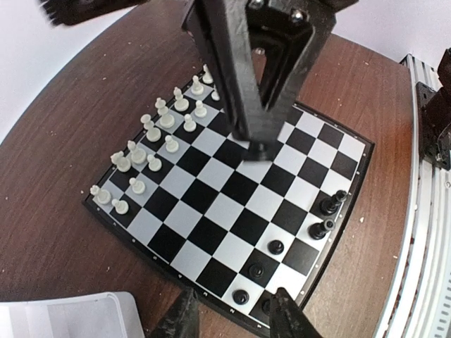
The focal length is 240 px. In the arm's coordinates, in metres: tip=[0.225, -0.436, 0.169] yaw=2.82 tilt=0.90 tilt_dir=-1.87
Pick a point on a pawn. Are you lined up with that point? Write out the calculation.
Pawn: at (121, 205)
Going straight down, the gripper lands at: (238, 292)
Error right in the picture ~ -0.131 m
Error up in the picture ~ 0.086 m
Picture right, in the arm's axes = (cos(yaw), sin(yaw)) = (cos(2.82), sin(2.82)) = (-0.949, 0.316)
Picture up, in the arm's axes = (-sin(yaw), cos(yaw)) = (-0.316, -0.949)
Move = error right * picture right + error up * picture up = -0.131 * (-0.949, 0.316) + 0.086 * (-0.316, -0.949) = (0.097, -0.123) m
Goal = tip + move = (0.225, -0.436) + (0.097, -0.123) = (0.322, -0.559) m
Distance to move = sqrt(0.097**2 + (-0.123)**2) = 0.157 m
Lined up (within 0.02 m)? 0.157 >= 0.02, so no
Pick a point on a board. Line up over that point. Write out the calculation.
Board: at (204, 221)
Going straight down, the gripper lands at: (238, 292)
Error right in the picture ~ -0.035 m
Error up in the picture ~ 0.074 m
Picture right, in the arm's axes = (cos(yaw), sin(yaw)) = (cos(2.82), sin(2.82)) = (-0.949, 0.316)
Picture up, in the arm's axes = (-sin(yaw), cos(yaw)) = (-0.316, -0.949)
Move = error right * picture right + error up * picture up = -0.035 * (-0.949, 0.316) + 0.074 * (-0.316, -0.949) = (0.010, -0.081) m
Goal = tip + move = (0.225, -0.436) + (0.010, -0.081) = (0.235, -0.517) m
Distance to move = sqrt(0.010**2 + (-0.081)**2) = 0.082 m
Lined up already (within 0.02 m)? 0.082 >= 0.02, so no
